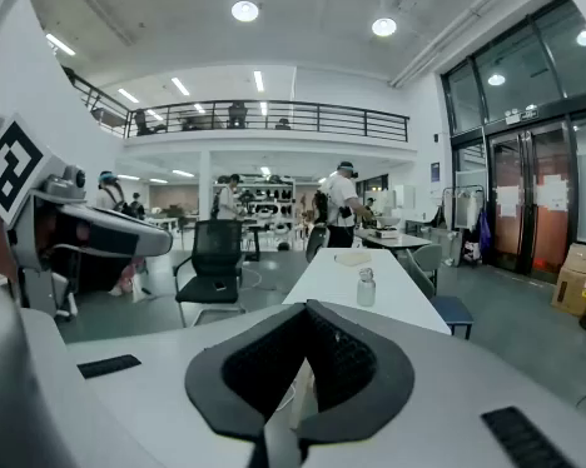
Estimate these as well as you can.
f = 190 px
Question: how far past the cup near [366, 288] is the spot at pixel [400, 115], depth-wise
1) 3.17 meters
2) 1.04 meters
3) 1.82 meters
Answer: 1

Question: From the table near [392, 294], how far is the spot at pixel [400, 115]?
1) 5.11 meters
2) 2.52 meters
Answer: 1

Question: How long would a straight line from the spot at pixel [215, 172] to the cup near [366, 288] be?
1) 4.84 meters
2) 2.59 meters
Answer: 1

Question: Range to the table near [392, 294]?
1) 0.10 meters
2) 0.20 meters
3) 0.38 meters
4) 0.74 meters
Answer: 4

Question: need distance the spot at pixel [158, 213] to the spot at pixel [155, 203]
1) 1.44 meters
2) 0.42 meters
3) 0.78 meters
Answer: 2

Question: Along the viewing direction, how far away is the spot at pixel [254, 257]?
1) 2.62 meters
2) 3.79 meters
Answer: 2

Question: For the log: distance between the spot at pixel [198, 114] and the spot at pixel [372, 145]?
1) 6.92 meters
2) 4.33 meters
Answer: 2

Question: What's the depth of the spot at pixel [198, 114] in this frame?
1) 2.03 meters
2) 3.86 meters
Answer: 2

